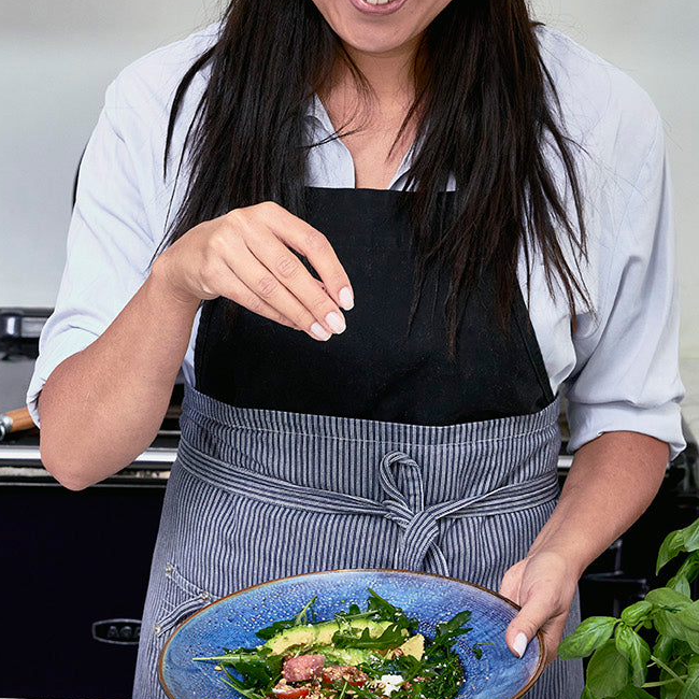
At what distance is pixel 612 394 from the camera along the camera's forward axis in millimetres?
1399

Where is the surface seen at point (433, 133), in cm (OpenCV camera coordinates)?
(8, -20, 133)

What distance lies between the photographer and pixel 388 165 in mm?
1362

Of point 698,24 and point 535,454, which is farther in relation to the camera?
point 698,24

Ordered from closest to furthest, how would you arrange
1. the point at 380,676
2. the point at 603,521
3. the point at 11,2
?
the point at 380,676 < the point at 603,521 < the point at 11,2

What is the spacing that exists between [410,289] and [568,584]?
335 mm

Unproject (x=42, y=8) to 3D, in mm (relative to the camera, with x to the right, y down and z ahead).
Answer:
(-509, -566, 2314)

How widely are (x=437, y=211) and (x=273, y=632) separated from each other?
0.45m

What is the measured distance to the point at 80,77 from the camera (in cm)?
234

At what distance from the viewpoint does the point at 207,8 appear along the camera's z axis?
7.60ft

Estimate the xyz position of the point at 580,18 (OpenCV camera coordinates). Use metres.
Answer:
(0.38, -0.54, 2.34)

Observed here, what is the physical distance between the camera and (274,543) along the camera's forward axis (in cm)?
131

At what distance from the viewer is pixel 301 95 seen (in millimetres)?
1346

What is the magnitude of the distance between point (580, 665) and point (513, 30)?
617 millimetres

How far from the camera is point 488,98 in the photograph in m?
1.33

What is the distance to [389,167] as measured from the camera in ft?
4.47

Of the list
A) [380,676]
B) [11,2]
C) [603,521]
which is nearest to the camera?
[380,676]

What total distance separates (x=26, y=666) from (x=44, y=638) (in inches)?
1.9

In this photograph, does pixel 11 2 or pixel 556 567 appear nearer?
pixel 556 567

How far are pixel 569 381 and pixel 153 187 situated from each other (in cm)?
48

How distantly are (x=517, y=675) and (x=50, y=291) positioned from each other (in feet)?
5.14

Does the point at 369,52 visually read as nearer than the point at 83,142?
Yes

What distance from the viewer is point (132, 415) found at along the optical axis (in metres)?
1.18
